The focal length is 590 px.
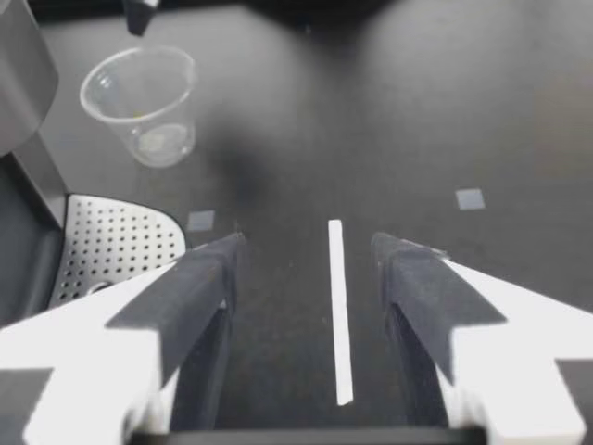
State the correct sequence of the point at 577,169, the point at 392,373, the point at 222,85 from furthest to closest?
1. the point at 222,85
2. the point at 577,169
3. the point at 392,373

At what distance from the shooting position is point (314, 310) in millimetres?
406

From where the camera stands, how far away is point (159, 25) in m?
0.623

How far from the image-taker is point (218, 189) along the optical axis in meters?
0.479

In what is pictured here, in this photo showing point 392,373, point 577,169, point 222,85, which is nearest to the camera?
point 392,373

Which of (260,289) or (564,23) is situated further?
(564,23)

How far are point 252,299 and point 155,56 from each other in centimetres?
22.7

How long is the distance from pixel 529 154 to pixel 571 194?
48 millimetres

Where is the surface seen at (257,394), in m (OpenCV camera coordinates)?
(-0.036, 0.111, 0.373)

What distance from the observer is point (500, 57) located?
0.548m

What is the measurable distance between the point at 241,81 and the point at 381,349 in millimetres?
299

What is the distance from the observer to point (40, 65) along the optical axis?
25.1 cm

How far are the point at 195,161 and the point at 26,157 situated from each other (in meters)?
0.143

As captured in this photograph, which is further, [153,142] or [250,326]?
[153,142]

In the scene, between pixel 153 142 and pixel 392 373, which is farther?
pixel 153 142

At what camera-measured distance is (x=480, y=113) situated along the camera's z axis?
0.506 meters

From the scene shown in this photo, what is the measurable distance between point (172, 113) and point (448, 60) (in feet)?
0.864

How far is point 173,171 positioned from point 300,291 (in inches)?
6.44

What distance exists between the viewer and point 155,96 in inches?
20.19

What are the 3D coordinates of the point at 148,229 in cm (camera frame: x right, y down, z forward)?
(-11.9, 0.7, 42.5)

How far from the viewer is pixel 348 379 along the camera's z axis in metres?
0.374

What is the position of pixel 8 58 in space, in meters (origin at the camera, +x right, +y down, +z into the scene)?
(-0.120, -0.063, 0.231)

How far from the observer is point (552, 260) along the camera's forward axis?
1.360 feet
